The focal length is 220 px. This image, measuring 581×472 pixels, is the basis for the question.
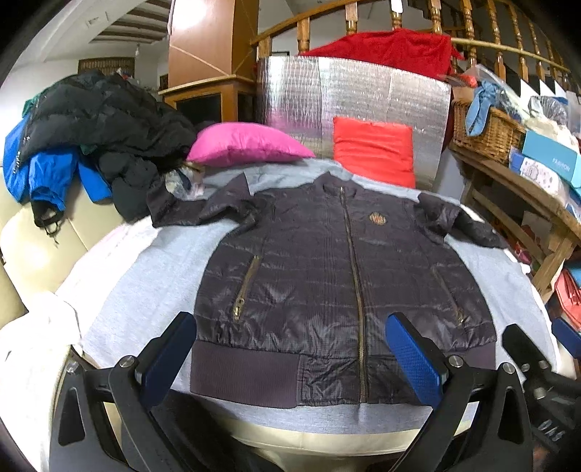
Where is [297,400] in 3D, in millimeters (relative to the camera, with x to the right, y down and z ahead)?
(10, 165, 205)

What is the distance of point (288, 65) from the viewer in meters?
0.775

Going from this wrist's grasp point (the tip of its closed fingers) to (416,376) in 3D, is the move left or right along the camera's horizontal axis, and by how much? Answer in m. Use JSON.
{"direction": "right", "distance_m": 0.053}

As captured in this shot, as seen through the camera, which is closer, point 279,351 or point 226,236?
point 279,351

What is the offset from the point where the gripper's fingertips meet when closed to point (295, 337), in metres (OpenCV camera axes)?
(0.008, 0.066, 0.114)

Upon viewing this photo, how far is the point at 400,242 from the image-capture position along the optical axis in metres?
0.416

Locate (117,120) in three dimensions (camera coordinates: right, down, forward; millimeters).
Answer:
(-433, -329, 364)

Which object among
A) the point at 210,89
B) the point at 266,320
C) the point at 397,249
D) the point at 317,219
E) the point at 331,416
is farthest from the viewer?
the point at 210,89

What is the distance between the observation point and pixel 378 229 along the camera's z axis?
46.5 centimetres

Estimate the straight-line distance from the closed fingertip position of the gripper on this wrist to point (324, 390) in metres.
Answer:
0.148

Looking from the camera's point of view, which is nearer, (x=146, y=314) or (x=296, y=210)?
(x=146, y=314)

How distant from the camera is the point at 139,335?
10.13 inches

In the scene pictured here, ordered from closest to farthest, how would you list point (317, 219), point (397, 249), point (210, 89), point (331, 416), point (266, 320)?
point (331, 416) < point (266, 320) < point (397, 249) < point (317, 219) < point (210, 89)

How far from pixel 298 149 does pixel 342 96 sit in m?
0.502

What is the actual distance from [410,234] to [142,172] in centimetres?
67.3

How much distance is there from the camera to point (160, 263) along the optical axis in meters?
0.379

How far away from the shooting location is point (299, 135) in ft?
3.313

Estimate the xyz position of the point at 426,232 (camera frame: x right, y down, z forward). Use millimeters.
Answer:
(314, -41, 439)

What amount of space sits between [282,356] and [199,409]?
12.2 centimetres

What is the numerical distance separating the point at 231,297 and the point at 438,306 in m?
0.298

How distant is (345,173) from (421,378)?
75.9cm

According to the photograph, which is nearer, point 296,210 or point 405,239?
point 405,239

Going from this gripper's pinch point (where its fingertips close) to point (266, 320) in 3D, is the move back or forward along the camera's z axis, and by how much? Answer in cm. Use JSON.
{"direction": "forward", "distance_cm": 13.5}

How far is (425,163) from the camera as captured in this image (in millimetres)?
895

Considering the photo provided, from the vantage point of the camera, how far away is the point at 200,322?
0.262 m

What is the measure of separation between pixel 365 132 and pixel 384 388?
3.188 ft

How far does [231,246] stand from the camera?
38.8 centimetres
